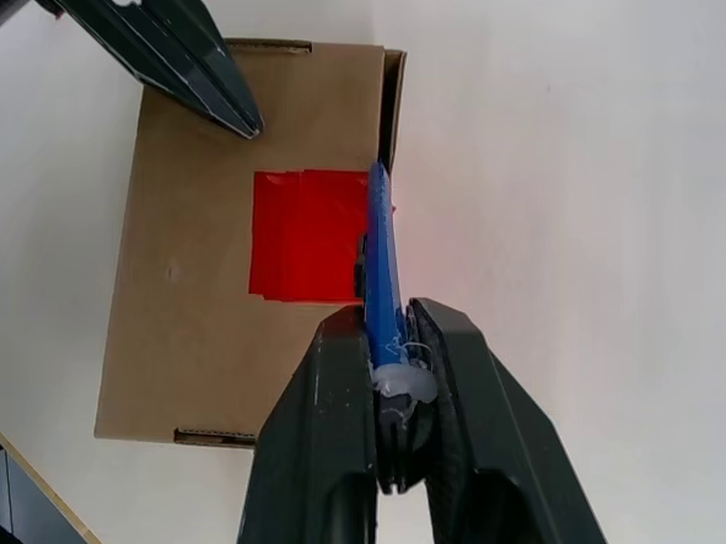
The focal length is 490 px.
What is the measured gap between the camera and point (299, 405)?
0.065 m

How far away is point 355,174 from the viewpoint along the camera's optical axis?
15.3 cm

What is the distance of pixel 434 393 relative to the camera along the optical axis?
69 millimetres

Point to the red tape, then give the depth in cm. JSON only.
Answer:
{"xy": [306, 235], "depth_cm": 14.9}

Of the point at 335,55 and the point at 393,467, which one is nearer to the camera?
the point at 393,467

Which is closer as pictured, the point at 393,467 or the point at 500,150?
the point at 393,467

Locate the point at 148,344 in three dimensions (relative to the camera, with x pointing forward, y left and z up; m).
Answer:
(0.140, 0.062, -0.021)

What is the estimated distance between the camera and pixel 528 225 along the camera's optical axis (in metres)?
0.233

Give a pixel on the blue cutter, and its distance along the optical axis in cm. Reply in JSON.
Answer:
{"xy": [382, 259], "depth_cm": 9.6}

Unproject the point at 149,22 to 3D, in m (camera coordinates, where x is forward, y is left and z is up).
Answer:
(0.136, 0.060, 0.070)

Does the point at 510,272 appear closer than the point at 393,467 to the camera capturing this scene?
No

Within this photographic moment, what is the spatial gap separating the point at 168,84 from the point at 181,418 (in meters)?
0.096

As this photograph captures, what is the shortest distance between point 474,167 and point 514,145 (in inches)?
0.89

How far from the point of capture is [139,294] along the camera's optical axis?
14.4cm

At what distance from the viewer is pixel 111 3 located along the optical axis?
0.435 feet

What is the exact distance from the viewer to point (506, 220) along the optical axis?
23.4 centimetres

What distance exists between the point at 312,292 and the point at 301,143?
0.049 meters

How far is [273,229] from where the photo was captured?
150 mm

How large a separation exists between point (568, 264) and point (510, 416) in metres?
0.186
